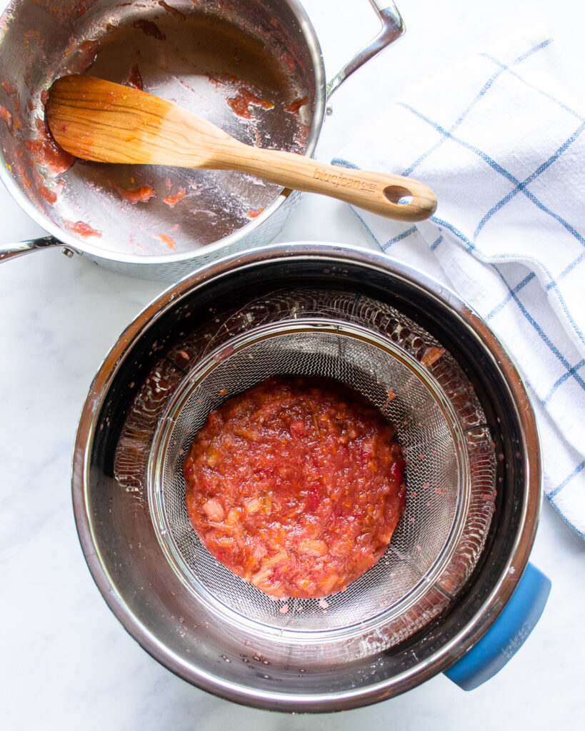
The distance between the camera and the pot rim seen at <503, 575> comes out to 55.6 centimetres.
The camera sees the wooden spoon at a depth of 63.3 centimetres.
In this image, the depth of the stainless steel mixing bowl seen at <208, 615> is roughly 62.9 centimetres.
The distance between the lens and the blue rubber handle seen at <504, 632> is 56.3 centimetres.
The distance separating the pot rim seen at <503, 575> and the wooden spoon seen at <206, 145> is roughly 34.8 centimetres.
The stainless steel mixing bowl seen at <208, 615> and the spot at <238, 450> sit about 11.7 centimetres from each other.
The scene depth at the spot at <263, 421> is 66.2 centimetres.
